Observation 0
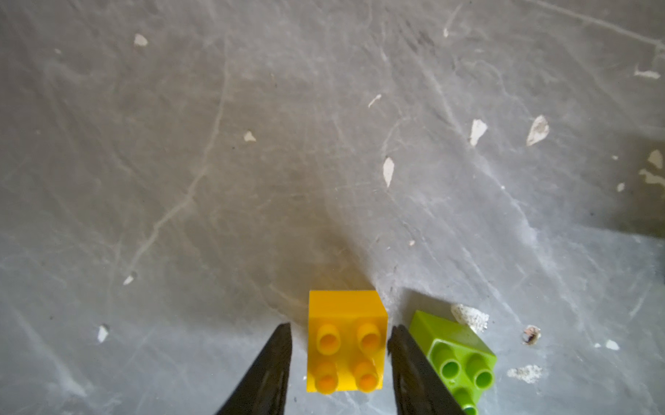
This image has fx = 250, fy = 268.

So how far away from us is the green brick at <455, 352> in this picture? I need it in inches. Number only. 4.0
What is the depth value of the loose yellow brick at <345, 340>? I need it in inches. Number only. 3.7
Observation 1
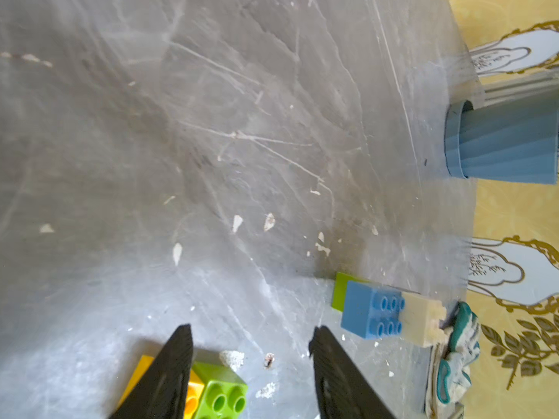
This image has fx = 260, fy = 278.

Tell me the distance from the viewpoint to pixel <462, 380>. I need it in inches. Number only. 22.0
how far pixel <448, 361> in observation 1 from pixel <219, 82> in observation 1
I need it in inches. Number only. 21.2
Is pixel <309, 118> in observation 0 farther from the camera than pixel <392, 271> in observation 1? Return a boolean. False
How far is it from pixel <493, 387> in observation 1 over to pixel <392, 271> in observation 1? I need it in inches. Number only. 21.5
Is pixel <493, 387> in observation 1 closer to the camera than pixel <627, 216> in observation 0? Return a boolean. False
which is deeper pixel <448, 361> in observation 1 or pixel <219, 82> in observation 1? pixel <448, 361> in observation 1
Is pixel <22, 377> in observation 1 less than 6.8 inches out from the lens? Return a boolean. True
